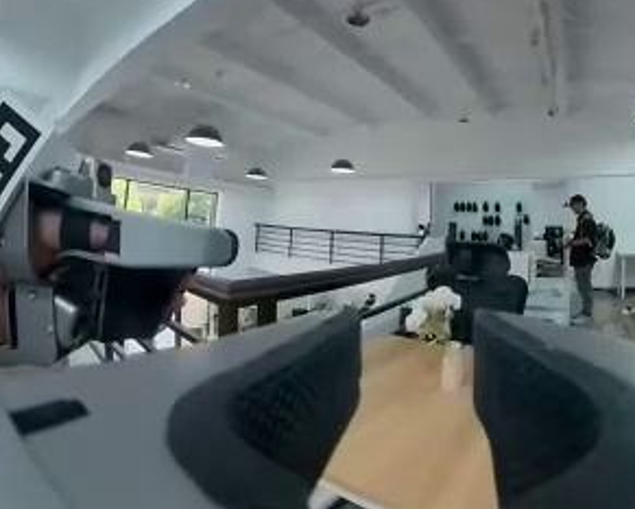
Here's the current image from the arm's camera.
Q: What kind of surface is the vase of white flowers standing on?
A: A light wooden tabletop.
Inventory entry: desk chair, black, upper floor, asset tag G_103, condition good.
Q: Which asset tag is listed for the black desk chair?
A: The black desk chair's asset tag is G_103.
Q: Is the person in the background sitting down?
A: No, they're standing.
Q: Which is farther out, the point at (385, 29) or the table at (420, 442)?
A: The point at (385, 29).
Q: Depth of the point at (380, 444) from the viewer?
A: 2.3 feet.
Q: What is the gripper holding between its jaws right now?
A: Nothing, it's empty.
